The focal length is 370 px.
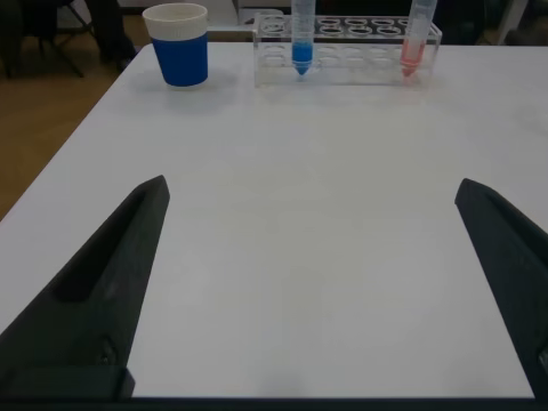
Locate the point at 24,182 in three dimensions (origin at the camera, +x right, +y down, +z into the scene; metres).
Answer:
(-0.995, -0.094, 1.488)

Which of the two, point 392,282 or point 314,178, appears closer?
point 392,282

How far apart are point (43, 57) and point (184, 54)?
2.514 metres

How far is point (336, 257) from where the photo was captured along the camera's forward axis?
0.285 m

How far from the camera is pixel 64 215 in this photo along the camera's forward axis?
32.2 cm

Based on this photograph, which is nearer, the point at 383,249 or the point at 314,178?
the point at 383,249

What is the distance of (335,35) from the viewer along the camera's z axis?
48.8cm

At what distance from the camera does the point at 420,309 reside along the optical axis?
0.821ft

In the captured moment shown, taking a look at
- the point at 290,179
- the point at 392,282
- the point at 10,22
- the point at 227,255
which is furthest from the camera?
the point at 10,22

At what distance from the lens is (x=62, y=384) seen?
0.223 feet

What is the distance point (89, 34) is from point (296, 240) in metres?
3.062

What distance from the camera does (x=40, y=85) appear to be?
83.21 inches

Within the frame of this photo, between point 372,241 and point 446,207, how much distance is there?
3.32 inches

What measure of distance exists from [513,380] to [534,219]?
0.161m

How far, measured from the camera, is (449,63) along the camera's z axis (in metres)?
0.557

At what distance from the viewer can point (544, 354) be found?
0.083 metres

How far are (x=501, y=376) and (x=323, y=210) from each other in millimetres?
173

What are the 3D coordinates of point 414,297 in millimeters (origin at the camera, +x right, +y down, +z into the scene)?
(100, 65, 258)

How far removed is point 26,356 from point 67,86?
2.422 m

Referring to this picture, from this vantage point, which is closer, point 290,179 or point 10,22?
point 290,179

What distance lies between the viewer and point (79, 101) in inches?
77.76

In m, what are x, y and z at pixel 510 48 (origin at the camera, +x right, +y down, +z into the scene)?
(0.398, -0.263, 0.601)

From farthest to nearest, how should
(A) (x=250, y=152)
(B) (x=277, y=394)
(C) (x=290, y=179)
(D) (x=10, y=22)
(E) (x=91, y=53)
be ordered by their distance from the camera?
(E) (x=91, y=53) > (D) (x=10, y=22) > (A) (x=250, y=152) > (C) (x=290, y=179) > (B) (x=277, y=394)
